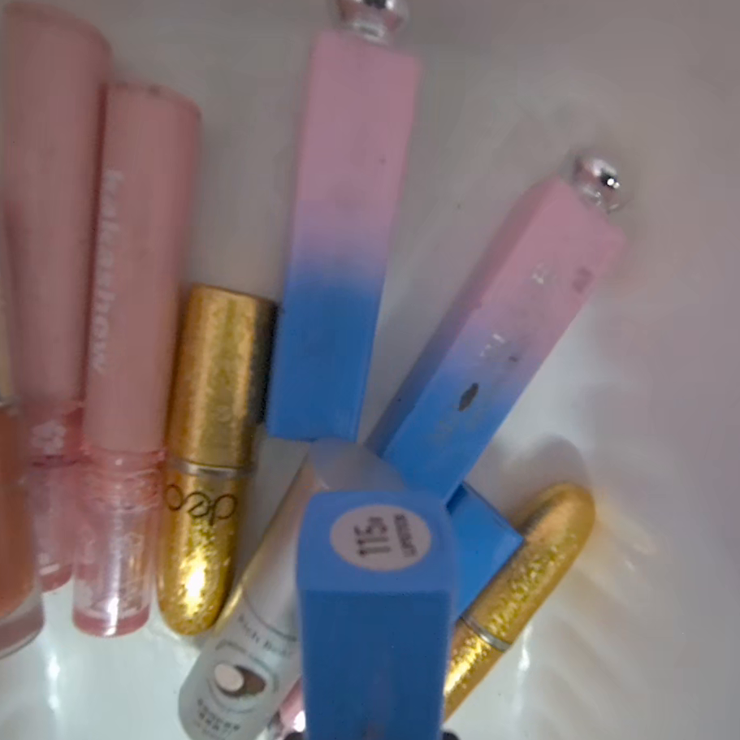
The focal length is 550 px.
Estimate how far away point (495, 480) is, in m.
0.143
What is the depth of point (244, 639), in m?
0.120
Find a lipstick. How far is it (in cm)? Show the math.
Location: (152, 119)
Edges: (103, 636), (156, 85)
Size in pixels = sqrt((156 - 103)^2 + (636 - 85)^2) = 554 px
Actual size ≈ 10.4 cm
Depth = focal length * actual size / size in pixels = 550 * 10.4 / 554 = 10.3 cm
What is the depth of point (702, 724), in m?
0.107
